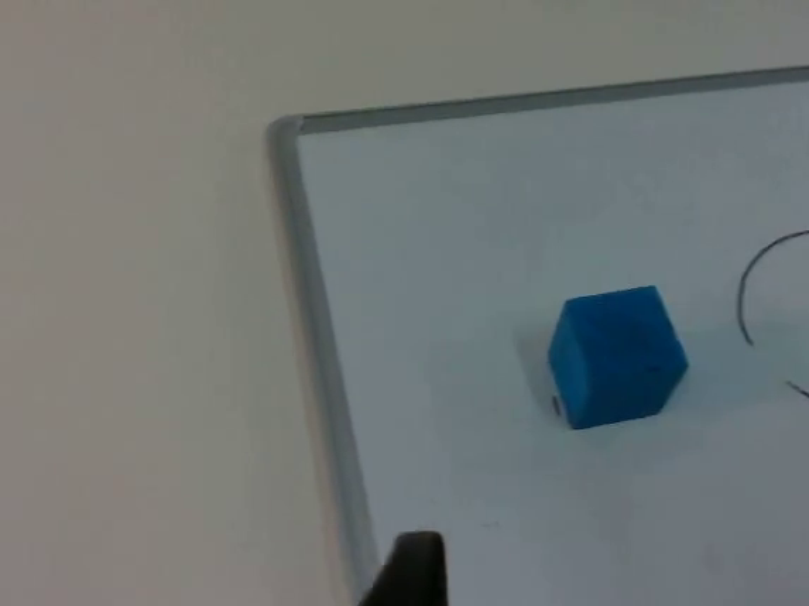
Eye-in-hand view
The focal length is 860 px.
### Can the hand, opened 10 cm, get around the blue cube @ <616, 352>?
yep

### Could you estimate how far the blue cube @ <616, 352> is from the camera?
About 41.2 cm from the camera.

